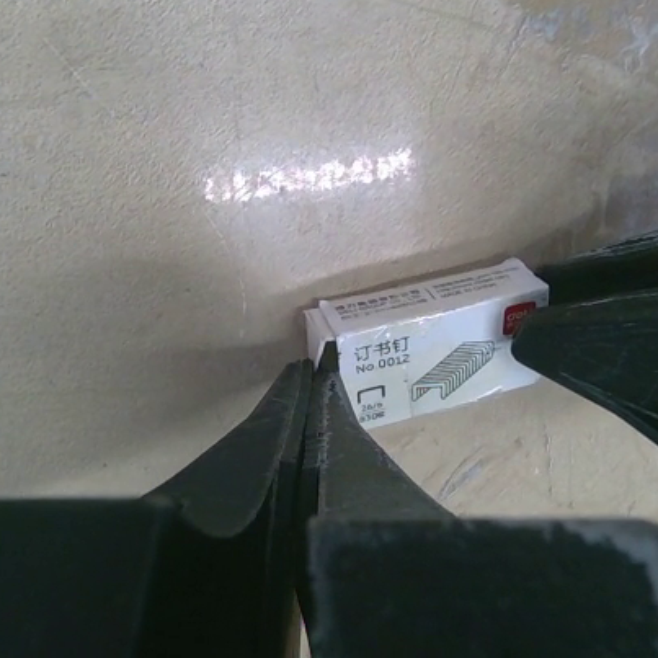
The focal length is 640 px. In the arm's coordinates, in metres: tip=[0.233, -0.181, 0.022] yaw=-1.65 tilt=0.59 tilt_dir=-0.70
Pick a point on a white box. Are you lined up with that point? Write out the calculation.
White box: pixel (423, 346)
Spot straight below the gripper: (296, 355)
Gap right in the picture ≈ 0.026 m
Gap up in the picture ≈ 0.007 m
Picture right, in the arm's axes = (cos(yaw), sin(yaw)) = (cos(-1.65), sin(-1.65)) = (-0.079, -0.997)
Picture up, in the arm's axes = (-sin(yaw), cos(yaw)) = (0.997, -0.079)
Move = gap right × picture right + gap up × picture up = 0.026 × (-0.079, -0.997) + 0.007 × (0.997, -0.079) = (0.005, -0.026) m
New position = tip + move = (0.233, -0.181) + (0.005, -0.026) = (0.238, -0.207) m
Distance to move = √(0.005² + (-0.026)²) = 0.026 m
Lined up (within 0.02 m)? 0.026 ≥ 0.02, so no
